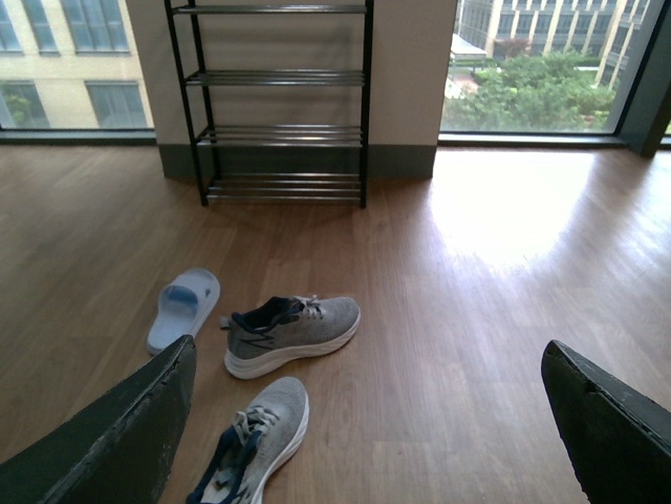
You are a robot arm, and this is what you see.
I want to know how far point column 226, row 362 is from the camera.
70.2 centimetres
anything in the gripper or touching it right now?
No, the jaws are open and empty.
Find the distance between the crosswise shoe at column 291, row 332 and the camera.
70.1 centimetres
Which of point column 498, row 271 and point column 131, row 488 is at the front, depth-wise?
point column 131, row 488
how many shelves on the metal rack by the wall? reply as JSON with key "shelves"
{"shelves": 4}
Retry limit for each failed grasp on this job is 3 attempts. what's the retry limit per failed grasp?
3 attempts
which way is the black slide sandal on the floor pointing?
The slide is light blue, not black.
